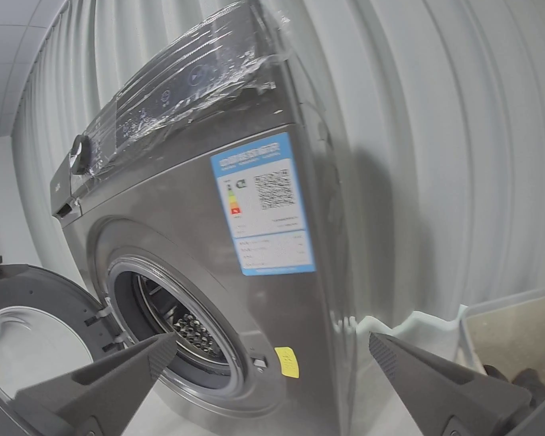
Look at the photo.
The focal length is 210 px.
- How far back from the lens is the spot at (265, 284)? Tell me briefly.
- Close to 183mm.
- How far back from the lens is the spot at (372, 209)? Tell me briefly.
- Close to 651mm.
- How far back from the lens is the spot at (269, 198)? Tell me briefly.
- Close to 157mm.
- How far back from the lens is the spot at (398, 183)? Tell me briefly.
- Close to 572mm.
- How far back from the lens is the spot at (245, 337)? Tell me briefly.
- Close to 226mm.
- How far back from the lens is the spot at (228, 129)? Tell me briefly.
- Close to 151mm.
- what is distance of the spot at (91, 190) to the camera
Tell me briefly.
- Approximately 243mm.
